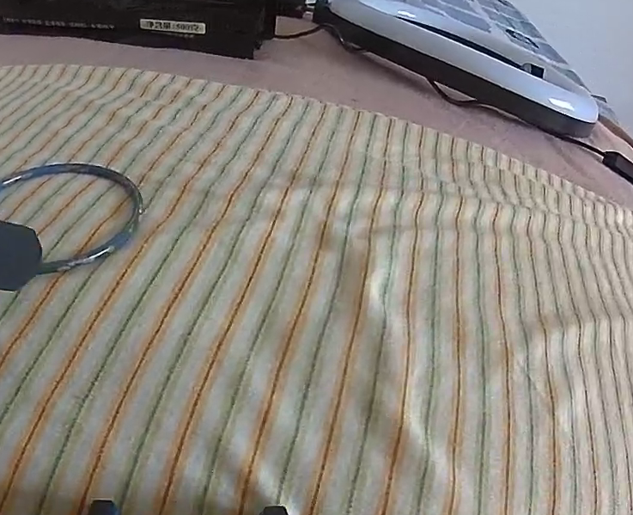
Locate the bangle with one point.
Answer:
(130, 204)

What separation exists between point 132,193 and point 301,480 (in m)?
0.125

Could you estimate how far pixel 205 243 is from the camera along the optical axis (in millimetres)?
179

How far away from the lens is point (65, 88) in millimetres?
264

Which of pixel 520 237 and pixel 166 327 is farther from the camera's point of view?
pixel 520 237

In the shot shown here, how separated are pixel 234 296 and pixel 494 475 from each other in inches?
3.76

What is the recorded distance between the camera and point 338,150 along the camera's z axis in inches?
9.97

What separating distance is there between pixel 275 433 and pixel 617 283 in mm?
193

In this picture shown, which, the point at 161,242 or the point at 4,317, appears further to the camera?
the point at 161,242

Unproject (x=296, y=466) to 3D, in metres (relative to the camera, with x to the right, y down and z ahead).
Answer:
(-0.004, 0.052, 0.125)

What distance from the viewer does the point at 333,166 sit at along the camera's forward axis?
0.783ft

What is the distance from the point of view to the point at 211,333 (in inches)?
5.93

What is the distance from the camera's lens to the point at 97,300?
15.0 cm

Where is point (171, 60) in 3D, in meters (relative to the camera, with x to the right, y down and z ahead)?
(-0.088, -0.135, 0.329)

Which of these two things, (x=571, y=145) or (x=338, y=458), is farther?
(x=571, y=145)

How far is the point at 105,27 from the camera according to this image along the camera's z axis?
13.52 inches

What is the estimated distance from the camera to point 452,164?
27.3 centimetres

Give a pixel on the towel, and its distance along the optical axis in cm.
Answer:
[353,298], 17.4 cm

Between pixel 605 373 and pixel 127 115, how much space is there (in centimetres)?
23.8
